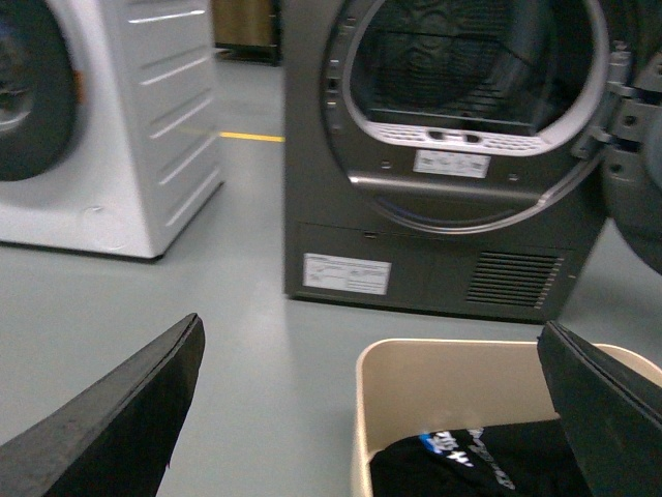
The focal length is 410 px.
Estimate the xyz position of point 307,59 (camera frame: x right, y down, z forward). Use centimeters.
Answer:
(-3.6, -31.4, 66.1)

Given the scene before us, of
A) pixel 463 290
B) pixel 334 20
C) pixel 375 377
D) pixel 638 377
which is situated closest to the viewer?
pixel 638 377

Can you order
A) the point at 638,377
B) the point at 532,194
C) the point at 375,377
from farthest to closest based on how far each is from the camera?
1. the point at 532,194
2. the point at 375,377
3. the point at 638,377

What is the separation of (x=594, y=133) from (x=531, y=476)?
1.762 ft

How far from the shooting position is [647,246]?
2.223ft

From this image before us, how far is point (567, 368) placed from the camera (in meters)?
0.087

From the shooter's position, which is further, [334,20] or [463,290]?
[463,290]

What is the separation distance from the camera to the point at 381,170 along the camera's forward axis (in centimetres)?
74.9

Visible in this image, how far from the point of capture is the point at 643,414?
6.9 centimetres

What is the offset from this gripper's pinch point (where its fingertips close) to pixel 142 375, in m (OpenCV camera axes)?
(-0.044, 0.003, -0.028)

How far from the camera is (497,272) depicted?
2.735ft

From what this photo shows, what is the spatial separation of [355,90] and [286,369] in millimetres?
520

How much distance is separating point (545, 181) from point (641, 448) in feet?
2.504

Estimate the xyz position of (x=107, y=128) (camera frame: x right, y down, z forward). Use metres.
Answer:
(-0.447, -0.253, 0.821)

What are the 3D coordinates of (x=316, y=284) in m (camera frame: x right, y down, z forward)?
(-0.030, 0.062, 0.889)

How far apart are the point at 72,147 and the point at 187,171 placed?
286 mm

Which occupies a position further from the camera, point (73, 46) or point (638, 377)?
point (73, 46)

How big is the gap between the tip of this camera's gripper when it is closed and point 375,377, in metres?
0.402

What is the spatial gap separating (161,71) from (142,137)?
6.26 inches

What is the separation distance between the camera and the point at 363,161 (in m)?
0.743

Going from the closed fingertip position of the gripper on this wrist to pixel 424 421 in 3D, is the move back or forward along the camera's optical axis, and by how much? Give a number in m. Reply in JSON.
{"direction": "forward", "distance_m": 0.439}

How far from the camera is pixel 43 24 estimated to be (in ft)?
2.275

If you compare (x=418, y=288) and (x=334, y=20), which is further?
(x=418, y=288)

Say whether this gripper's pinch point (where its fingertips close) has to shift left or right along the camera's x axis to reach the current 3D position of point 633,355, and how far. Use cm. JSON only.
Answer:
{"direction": "right", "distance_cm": 35.6}

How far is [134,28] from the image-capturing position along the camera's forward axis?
800 mm

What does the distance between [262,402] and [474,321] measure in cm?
50.1

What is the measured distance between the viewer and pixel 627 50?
61.5 cm
